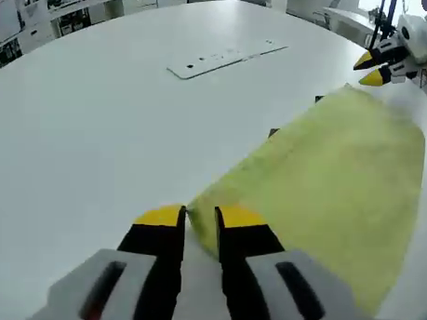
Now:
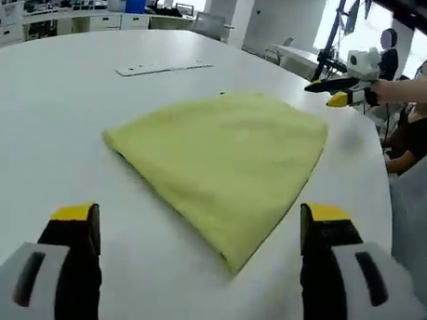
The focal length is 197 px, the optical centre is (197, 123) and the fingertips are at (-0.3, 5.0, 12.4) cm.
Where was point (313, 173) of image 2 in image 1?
[417, 216]
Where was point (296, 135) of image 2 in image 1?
[401, 157]
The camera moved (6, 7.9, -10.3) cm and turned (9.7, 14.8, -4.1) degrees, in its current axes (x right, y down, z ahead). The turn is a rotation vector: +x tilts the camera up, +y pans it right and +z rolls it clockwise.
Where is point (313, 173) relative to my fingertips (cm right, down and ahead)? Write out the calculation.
Same point in image 1: (417, 216)
Lens distortion: too large to triangulate
Depth ≈ 24.3 cm
Right of the camera ≈ 16.7 cm
Down from the camera ≈ 7.2 cm
From the fingertips = (right, down, depth) - fingertips = (16.7, 7.2, 24.3) - (-0.3, 5.0, 12.4) = (17.0, 2.2, 11.9) cm
Would the fingertips close on that exact spot? no
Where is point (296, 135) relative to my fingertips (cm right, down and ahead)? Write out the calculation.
Same point in image 1: (401, 157)
Lens distortion: too large to triangulate
Depth ≈ 32.2 cm
Right of the camera ≈ 17.7 cm
Down from the camera ≈ 2.1 cm
From the fingertips = (right, down, depth) - fingertips = (17.7, 2.1, 32.2) - (-0.3, 5.0, 12.4) = (18.0, -2.9, 19.8) cm
Would the fingertips close on that exact spot? no
